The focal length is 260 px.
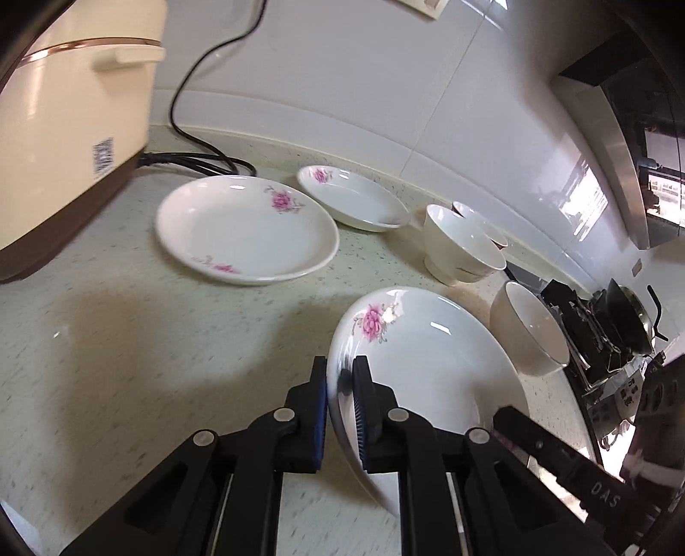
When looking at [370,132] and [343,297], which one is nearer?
[343,297]

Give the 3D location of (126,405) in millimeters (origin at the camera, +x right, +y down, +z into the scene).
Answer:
(-102, 59, 81)

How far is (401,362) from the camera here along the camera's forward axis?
149 millimetres

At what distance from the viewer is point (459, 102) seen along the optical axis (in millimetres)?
303

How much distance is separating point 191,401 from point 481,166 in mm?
496

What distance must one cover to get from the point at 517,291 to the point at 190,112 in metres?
0.453

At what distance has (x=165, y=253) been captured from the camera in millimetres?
157

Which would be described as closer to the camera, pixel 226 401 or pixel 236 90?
pixel 226 401

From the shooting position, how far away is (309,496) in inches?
3.52

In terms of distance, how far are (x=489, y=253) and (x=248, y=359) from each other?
0.920ft

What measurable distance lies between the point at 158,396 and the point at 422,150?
42.1 cm

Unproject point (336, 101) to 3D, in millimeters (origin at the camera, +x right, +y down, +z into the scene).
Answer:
(-7, -233, 290)

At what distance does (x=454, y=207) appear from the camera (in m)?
0.354

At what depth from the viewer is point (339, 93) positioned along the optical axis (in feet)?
0.929

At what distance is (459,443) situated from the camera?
0.209ft

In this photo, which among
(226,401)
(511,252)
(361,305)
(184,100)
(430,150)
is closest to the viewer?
(226,401)

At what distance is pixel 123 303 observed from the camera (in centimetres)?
11.7

